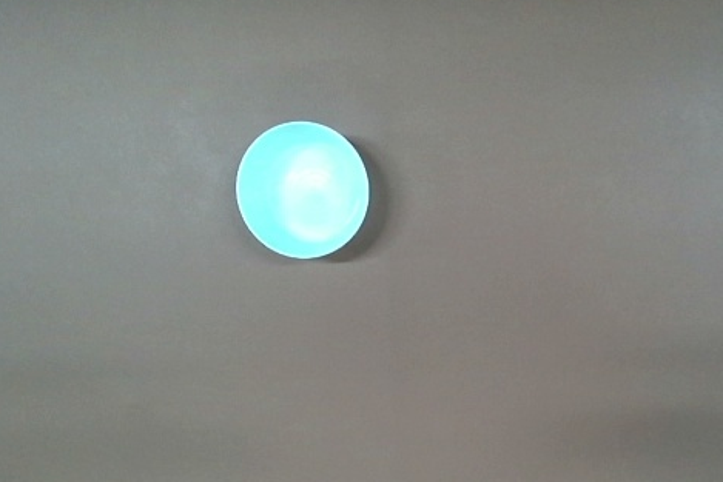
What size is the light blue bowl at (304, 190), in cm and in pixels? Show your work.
Actual size ~ 12.1 cm
Edge pixels: (302, 122), (302, 257)
Size in pixels = 257 - 122 = 135 px
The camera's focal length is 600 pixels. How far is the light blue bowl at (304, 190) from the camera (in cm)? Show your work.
Depth = focal length * actual size / size in pixels = 600 * 12.1 / 135 = 53.8 cm
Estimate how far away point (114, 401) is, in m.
0.62
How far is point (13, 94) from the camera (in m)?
0.57
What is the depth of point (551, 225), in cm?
56.9
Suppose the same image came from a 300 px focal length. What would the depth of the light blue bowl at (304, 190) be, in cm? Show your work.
Depth = focal length * actual size / size in pixels = 300 * 12.1 / 135 = 26.9 cm
